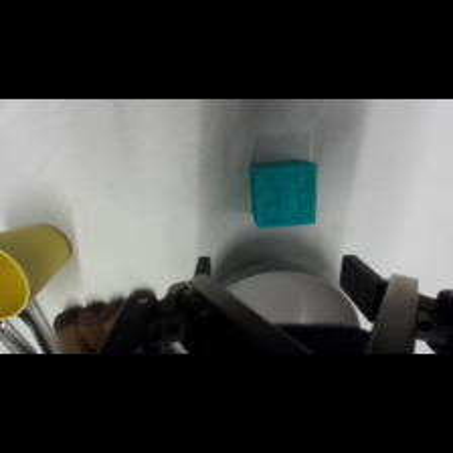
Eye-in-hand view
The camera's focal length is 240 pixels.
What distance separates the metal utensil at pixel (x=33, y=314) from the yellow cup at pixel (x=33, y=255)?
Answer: about 12.8 centimeters
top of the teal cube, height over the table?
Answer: about 5.0 centimeters
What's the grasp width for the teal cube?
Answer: about 5.5 centimeters
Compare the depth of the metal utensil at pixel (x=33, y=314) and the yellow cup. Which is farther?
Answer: the metal utensil
